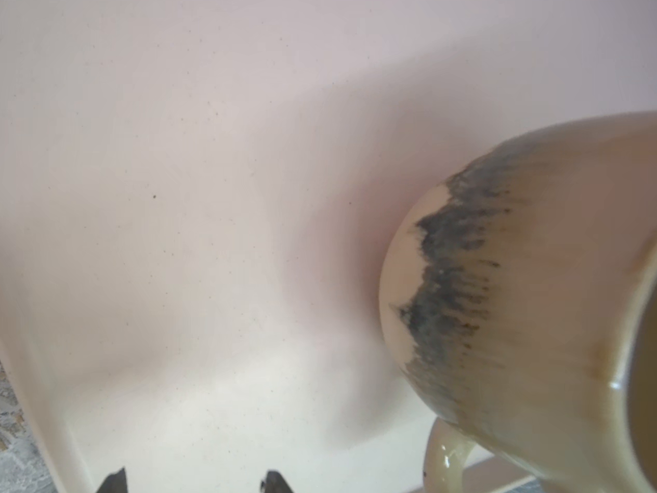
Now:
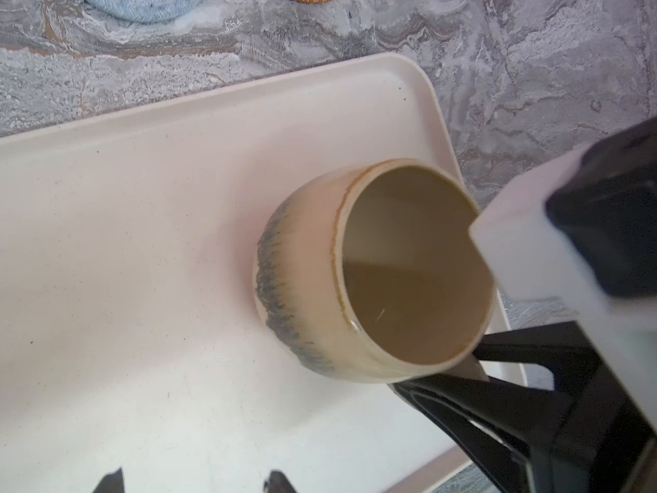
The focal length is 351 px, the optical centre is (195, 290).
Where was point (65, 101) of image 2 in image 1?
out of view
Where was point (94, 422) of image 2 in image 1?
[231, 304]
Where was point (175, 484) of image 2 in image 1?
[324, 386]
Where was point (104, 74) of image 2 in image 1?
out of view
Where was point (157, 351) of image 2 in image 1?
[313, 218]
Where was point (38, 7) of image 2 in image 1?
out of view
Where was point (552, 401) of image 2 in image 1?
out of view
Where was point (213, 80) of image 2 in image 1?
out of view
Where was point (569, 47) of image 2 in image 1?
out of view
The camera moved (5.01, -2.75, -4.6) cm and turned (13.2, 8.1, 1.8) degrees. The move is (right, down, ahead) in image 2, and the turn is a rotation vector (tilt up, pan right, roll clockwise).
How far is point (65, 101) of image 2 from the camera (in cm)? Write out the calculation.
Same point in image 1: out of view, so can't triangulate
Estimated depth ≈ 20.4 cm
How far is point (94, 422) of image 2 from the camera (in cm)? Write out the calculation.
Same point in image 1: (231, 304)
Lens distortion: small, but non-square pixels can throw off triangulation
Estimated depth ≈ 19.2 cm
